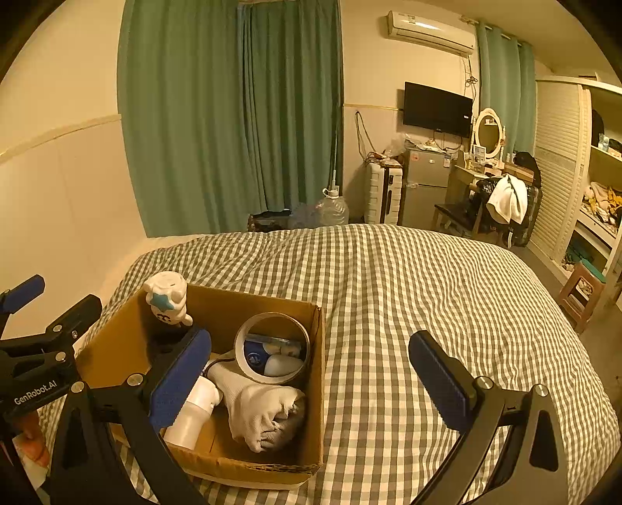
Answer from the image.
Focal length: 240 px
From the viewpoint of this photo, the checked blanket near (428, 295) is 43 centimetres away.
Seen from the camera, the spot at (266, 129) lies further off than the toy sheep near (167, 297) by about 188 centimetres.
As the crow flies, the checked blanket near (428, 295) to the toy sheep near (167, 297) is 44 centimetres.
